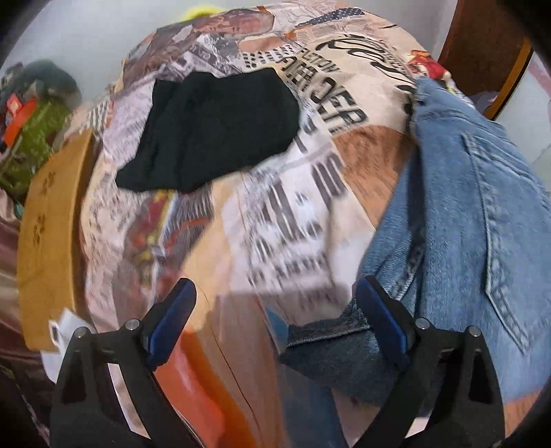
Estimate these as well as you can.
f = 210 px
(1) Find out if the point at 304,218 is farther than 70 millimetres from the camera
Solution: yes
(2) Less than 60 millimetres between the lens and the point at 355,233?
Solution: no
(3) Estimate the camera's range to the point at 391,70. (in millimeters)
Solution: Somewhere near 210 millimetres.
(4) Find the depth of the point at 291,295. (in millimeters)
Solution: The camera is 146 millimetres from the point at 291,295.
